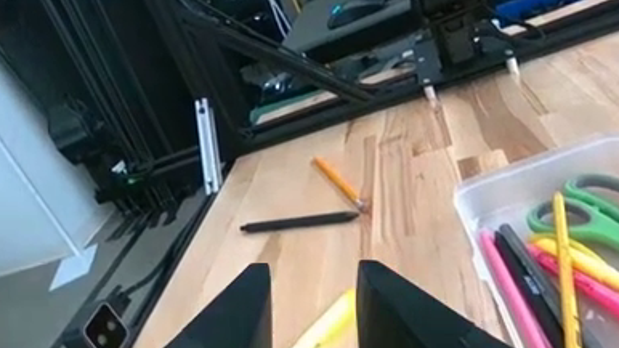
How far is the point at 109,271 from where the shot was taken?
2.970 m

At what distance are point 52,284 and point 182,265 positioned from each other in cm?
300.9

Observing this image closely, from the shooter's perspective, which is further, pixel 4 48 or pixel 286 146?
pixel 4 48

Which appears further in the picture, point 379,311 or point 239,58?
point 239,58

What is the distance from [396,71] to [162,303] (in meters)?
0.545

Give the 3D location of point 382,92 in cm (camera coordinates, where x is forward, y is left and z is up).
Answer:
(77.2, -10.4, 11.8)

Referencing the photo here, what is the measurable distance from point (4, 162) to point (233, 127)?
292.8 cm

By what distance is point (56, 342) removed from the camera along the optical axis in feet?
8.091

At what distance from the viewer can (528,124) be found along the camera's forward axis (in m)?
0.557

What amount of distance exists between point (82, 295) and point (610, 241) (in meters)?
2.961

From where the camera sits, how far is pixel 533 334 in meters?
0.306

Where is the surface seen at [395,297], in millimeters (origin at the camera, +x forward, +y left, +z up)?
(85, -14, -20)

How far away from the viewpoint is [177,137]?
335.6 centimetres

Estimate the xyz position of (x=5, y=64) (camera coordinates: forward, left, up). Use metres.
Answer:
(3.210, 1.970, 0.708)

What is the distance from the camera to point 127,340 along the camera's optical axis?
1.510ft

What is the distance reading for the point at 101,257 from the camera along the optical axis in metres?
3.214

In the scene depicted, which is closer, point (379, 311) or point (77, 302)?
point (379, 311)

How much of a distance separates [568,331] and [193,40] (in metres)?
0.636

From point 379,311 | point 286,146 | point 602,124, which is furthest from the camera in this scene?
point 286,146

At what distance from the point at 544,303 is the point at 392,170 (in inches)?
10.87

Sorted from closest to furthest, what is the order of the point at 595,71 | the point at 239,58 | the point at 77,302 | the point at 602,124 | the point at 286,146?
the point at 602,124
the point at 595,71
the point at 286,146
the point at 239,58
the point at 77,302

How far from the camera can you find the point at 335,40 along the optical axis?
1091mm

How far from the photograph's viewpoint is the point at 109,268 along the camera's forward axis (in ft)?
9.901
